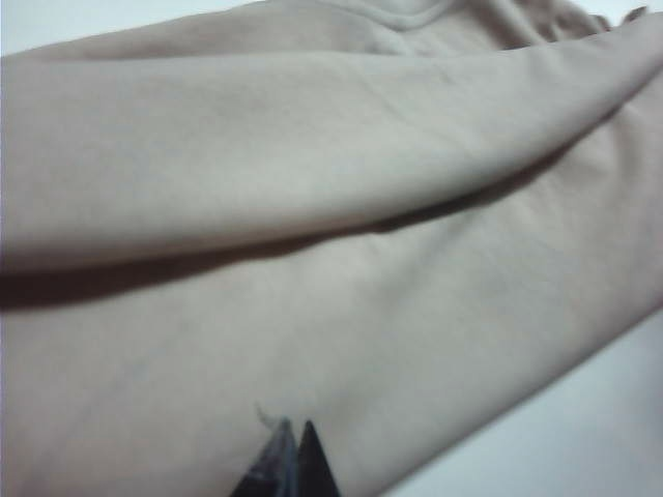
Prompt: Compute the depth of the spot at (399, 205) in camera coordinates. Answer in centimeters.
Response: It's 21.8 centimeters away.

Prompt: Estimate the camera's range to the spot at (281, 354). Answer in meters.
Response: It's 0.172 meters away.

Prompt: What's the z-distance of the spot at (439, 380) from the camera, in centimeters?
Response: 20.7 centimeters.

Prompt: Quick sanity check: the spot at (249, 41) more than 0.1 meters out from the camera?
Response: Yep

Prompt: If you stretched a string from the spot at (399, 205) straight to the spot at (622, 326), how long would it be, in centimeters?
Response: That's roughly 15.5 centimeters.

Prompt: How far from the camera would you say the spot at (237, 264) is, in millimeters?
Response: Approximately 180 millimeters.

